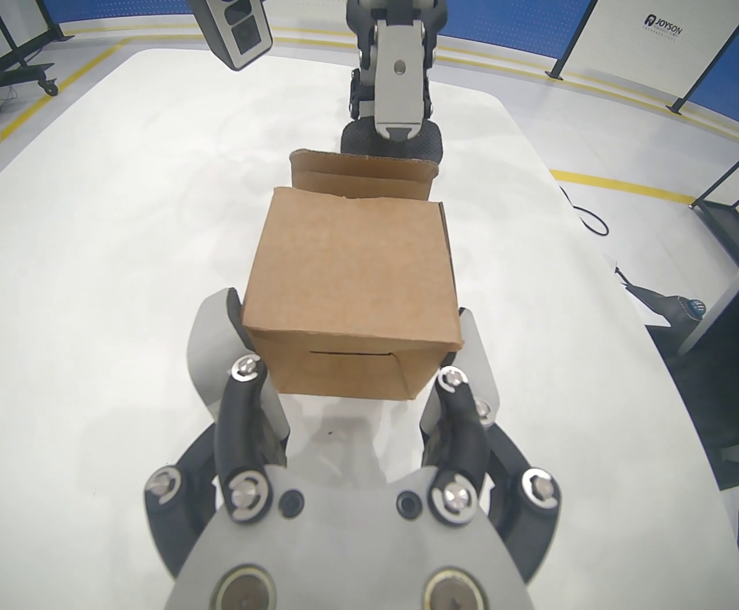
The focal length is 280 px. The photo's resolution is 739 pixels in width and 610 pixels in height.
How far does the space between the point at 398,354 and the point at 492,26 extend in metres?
3.39

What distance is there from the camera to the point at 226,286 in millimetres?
193

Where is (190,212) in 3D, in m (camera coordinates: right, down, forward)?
(-0.135, -0.081, 0.225)

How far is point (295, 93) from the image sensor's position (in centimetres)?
35.6

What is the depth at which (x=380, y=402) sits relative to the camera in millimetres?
164

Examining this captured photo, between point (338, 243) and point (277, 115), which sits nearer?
point (338, 243)

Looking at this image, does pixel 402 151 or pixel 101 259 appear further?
pixel 101 259

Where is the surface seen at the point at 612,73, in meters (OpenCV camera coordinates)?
(2.509, -2.289, 2.354)

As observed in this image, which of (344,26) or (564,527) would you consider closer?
(564,527)

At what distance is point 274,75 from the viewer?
379 mm

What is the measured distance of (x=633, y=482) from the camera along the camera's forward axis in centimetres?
15.4

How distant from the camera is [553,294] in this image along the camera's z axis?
22.8 centimetres

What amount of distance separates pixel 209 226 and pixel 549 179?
0.39m

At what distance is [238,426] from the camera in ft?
0.23

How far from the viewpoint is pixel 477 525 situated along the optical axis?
0.06m

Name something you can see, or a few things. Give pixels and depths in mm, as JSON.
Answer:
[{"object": "white counter", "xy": [115, 230], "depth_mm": 206}, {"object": "brown carton", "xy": [353, 272], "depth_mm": 104}, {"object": "thin tuck slit", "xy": [346, 353], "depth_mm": 102}]

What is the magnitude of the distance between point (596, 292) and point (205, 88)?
50.0cm

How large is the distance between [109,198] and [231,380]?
0.25 m
